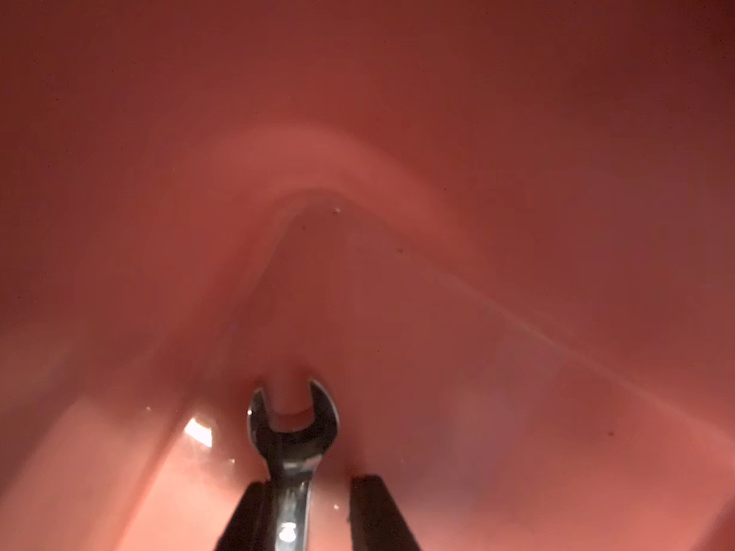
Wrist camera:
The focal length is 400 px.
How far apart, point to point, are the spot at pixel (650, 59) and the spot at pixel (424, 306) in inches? 2.5 inches.
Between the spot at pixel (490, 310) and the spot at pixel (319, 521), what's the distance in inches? 2.5 inches.
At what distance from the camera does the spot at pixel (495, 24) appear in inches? 3.4 inches.
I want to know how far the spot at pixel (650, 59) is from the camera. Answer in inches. 3.7 inches.
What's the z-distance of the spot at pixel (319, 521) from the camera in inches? 3.9 inches.
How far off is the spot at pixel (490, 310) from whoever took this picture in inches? 3.9 inches.
